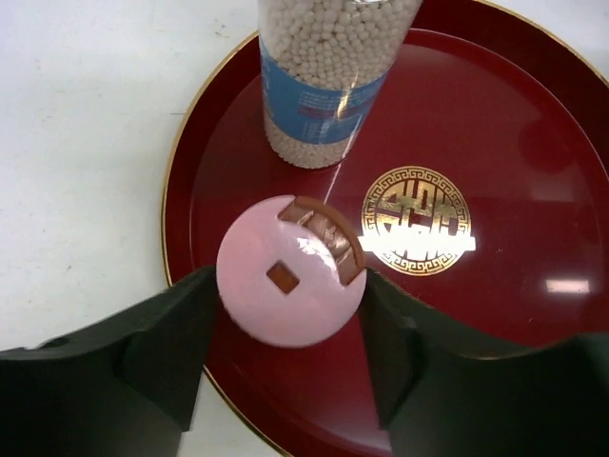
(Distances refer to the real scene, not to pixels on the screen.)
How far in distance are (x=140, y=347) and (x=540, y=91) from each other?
0.968 feet

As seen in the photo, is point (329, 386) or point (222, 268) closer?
point (222, 268)

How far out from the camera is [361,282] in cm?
11.5

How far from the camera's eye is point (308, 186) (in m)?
0.233

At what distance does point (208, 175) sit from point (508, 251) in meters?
0.194

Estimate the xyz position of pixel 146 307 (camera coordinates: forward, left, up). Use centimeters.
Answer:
(10.0, 4.1, -2.0)

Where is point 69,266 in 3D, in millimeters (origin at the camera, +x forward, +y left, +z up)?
(217, 134, -19)

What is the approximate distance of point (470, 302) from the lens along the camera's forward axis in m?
0.225

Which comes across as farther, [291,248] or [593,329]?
[593,329]

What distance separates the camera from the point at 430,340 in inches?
2.88

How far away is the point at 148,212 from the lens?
0.740 feet

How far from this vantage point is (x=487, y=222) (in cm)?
23.6

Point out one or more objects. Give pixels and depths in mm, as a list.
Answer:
- pink-capped jar [275,318]: 110 mm
- beaded jar [328,76]: 138 mm
- tray [532,229]: 237 mm

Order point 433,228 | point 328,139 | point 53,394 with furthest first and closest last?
1. point 433,228
2. point 328,139
3. point 53,394

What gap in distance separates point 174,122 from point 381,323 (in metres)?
0.193

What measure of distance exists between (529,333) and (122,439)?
23.1 centimetres

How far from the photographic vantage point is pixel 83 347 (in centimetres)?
7.0

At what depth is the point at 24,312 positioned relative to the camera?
0.210 metres
